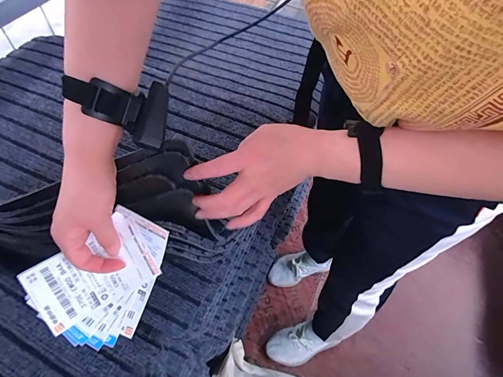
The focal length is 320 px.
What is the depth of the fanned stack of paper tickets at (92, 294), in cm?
35.2
